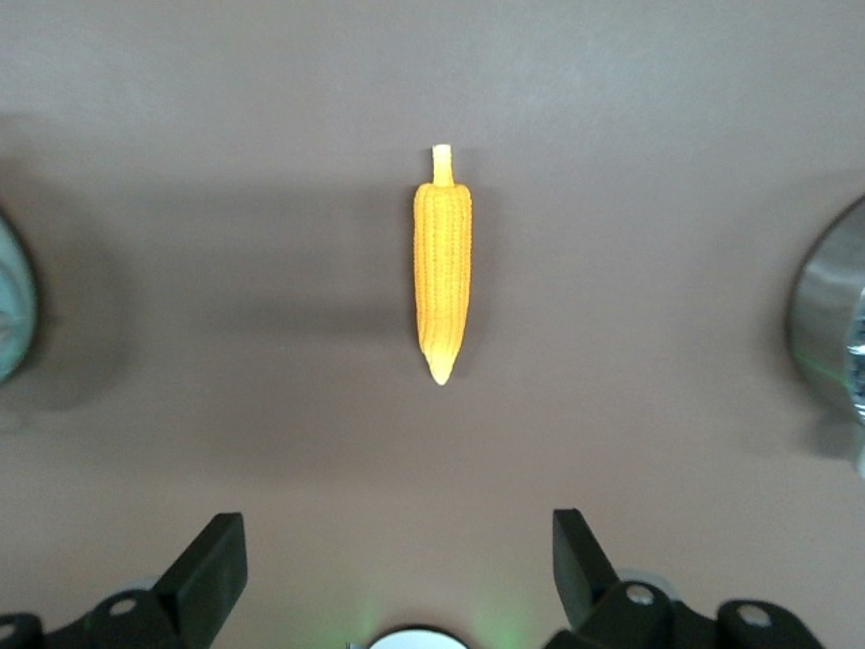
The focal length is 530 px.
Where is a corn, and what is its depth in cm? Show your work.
Position in the image: (442, 264)
Edges: (442, 145), (442, 384)
Span in pixels = 384 − 145 = 239 px
Real span ≈ 21.3 cm
Distance from the camera = focal length × real span ÷ span in pixels = 530 × 21.3 ÷ 239 = 47.2 cm
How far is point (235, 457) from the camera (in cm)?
56.0
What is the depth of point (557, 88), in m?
0.412
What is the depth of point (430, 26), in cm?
40.2
